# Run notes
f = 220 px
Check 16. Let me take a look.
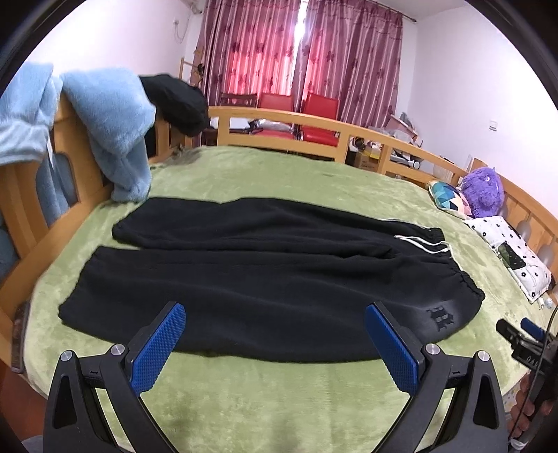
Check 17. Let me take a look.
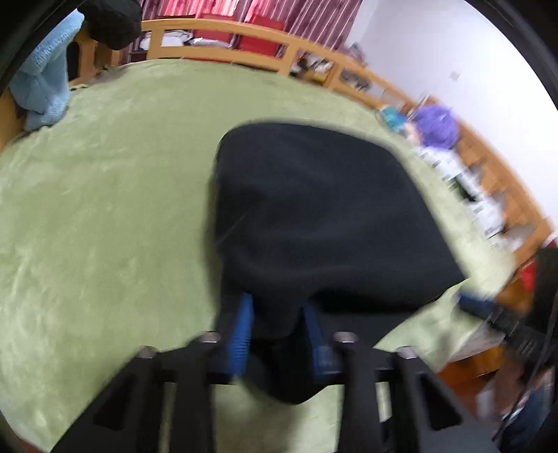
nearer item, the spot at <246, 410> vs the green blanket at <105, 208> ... The spot at <246, 410>
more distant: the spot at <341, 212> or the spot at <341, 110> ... The spot at <341, 110>
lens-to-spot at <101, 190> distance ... 7.1 inches
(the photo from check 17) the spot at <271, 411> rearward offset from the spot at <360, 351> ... 2.1 inches
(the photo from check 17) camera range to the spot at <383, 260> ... 6.1 inches
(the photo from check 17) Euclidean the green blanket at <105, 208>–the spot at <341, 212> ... 9.2 inches
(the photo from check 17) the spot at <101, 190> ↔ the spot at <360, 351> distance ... 10.9 inches
